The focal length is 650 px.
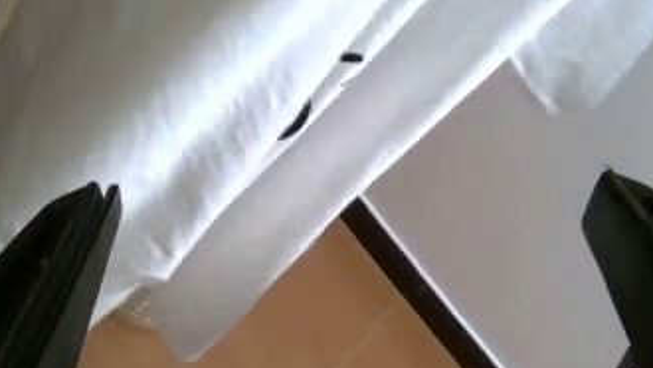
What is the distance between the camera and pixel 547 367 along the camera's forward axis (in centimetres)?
152.3

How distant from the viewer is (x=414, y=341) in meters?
1.585

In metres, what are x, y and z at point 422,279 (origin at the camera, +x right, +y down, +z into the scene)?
(0.236, 0.240, 1.590)

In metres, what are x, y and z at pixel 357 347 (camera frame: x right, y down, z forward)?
(0.070, 0.383, 1.480)

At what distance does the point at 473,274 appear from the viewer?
59.96 inches

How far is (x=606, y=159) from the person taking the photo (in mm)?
1268

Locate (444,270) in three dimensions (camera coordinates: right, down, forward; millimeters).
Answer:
(285, 211, 1564)

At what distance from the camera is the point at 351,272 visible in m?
1.593

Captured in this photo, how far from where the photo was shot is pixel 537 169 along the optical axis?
4.420 feet

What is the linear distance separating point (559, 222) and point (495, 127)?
0.242m

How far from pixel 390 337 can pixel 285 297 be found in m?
0.296

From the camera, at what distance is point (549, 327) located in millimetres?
1475

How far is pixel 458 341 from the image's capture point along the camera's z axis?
1602 mm

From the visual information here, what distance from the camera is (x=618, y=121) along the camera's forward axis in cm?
123.0
